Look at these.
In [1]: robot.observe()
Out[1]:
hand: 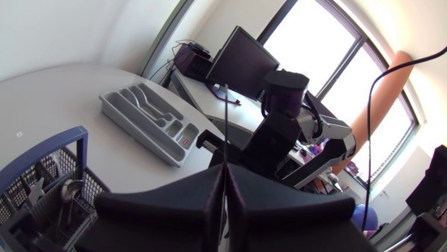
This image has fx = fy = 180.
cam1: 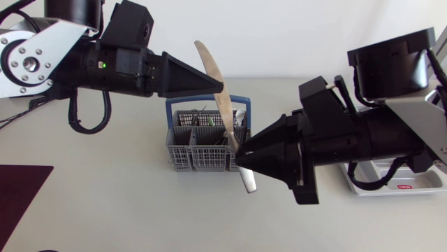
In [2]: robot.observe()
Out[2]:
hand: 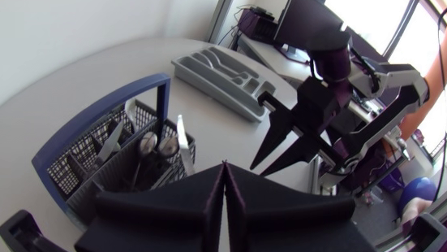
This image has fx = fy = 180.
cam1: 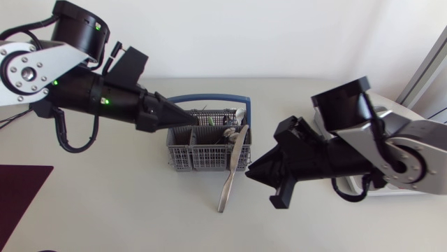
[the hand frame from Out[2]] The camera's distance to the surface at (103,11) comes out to 48.2 cm.
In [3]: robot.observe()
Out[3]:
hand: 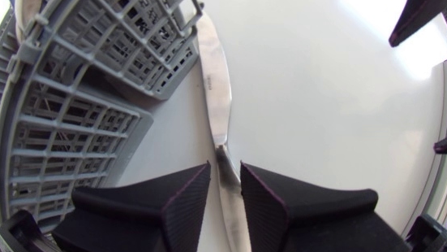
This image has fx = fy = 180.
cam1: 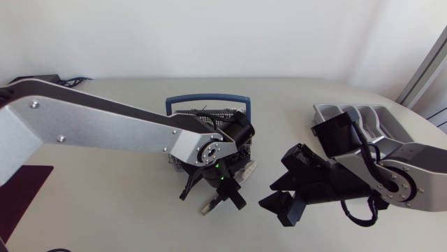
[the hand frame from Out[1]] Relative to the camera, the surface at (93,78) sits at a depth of 62.5 cm.
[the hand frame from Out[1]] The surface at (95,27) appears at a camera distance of 60.1 cm.
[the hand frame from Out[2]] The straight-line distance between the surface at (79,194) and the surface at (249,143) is 42.5 cm.
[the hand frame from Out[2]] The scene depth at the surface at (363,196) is 154.1 cm.
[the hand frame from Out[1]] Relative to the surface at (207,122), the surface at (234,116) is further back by 35.9 cm.
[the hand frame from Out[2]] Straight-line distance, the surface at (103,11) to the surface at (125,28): 15.8 cm.
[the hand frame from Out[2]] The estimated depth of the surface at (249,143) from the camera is 51.0 cm.
